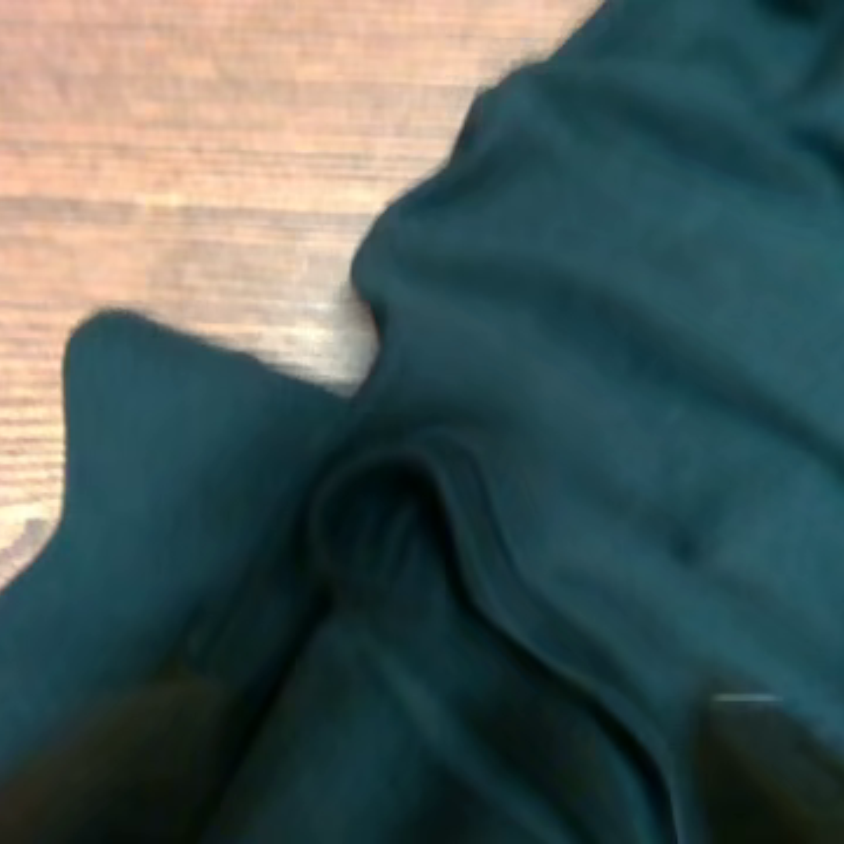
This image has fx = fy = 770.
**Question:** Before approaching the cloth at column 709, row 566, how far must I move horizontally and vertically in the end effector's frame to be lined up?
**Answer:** 6.7 centimeters right, 4.6 centimeters down

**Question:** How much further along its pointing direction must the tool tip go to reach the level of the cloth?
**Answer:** approximately 8.8 centimeters

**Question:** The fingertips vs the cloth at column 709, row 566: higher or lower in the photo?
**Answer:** lower

